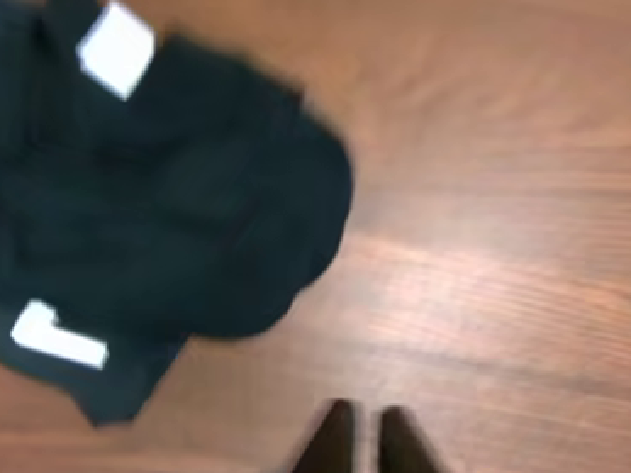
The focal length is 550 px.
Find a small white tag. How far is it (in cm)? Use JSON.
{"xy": [117, 46], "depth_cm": 28.1}
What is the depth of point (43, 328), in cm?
30.1
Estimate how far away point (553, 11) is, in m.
0.43
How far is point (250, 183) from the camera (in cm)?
32.6
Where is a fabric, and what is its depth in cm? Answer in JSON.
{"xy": [133, 219], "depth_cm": 30.7}
